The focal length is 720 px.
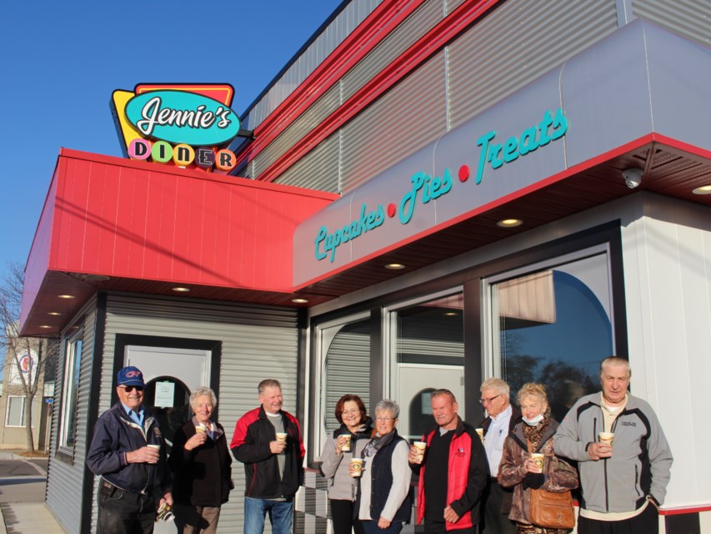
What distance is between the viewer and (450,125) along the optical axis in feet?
27.4

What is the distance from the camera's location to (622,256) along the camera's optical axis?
17.9ft

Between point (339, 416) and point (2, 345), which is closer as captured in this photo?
point (339, 416)

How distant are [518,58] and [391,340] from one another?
11.8ft

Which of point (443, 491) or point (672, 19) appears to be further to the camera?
point (672, 19)

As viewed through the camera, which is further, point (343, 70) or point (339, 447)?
point (343, 70)

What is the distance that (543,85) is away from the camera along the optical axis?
5401 millimetres

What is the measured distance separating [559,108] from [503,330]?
2478mm

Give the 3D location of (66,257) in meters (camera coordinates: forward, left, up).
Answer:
(8.39, 3.38, 0.11)

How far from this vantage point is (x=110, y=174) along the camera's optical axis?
8.69m

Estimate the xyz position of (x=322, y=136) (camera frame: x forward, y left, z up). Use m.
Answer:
(11.76, 0.53, 2.14)

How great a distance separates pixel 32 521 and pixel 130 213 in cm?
601

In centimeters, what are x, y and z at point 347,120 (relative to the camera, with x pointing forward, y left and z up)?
(1096, 13, 224)

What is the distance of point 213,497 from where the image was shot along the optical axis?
243 inches

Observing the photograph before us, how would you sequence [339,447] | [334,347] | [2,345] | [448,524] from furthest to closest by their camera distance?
[2,345]
[334,347]
[339,447]
[448,524]

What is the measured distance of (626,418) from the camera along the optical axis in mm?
4563

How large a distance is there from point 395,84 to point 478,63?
1.96 m

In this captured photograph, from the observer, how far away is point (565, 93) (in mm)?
5166

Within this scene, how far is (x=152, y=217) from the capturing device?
8.88m

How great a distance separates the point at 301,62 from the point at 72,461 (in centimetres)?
781

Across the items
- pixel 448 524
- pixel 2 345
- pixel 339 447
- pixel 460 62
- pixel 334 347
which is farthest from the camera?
pixel 2 345

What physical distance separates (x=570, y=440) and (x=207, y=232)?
578 centimetres

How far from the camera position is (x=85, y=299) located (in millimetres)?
10479
